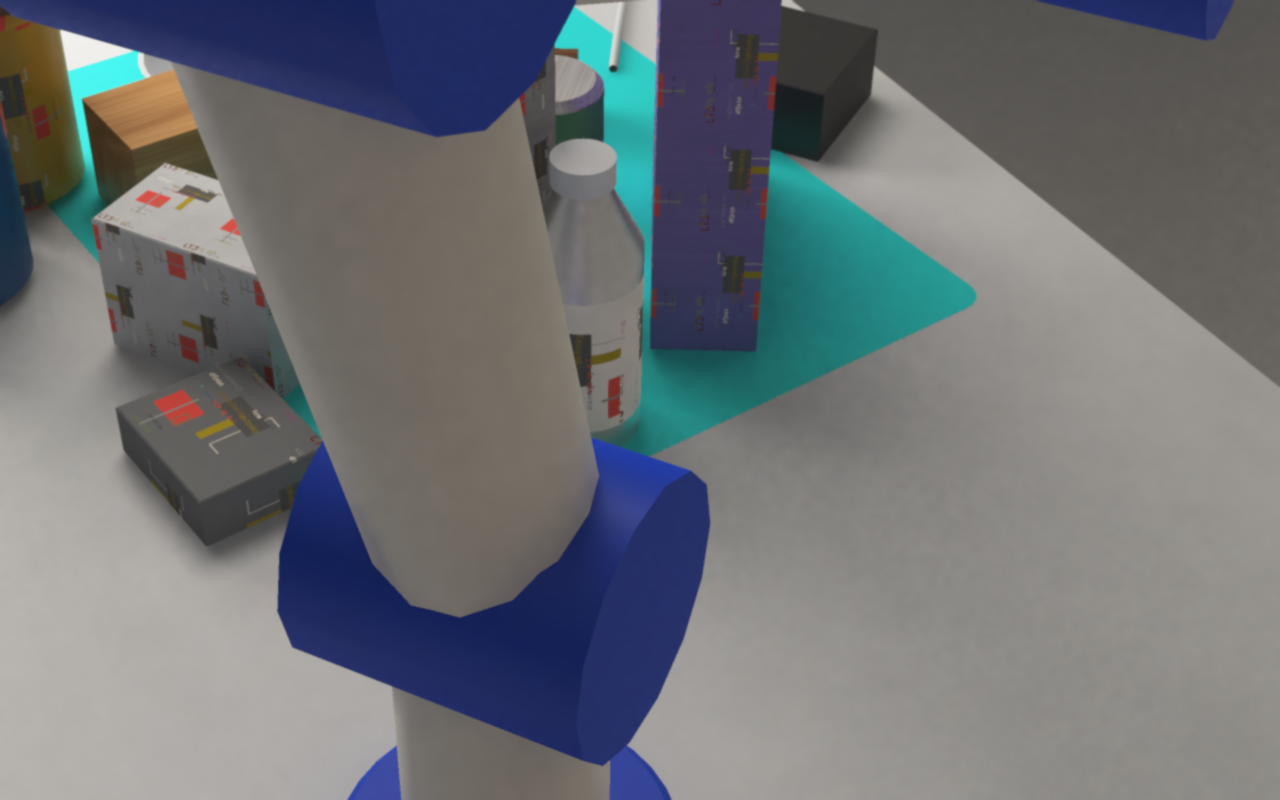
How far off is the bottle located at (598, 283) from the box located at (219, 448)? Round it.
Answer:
19 cm
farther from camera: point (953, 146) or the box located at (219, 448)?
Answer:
point (953, 146)
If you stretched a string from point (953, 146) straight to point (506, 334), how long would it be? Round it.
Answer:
72 cm
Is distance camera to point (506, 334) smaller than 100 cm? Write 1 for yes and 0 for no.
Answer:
1
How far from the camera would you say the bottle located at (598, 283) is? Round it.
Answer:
90 cm
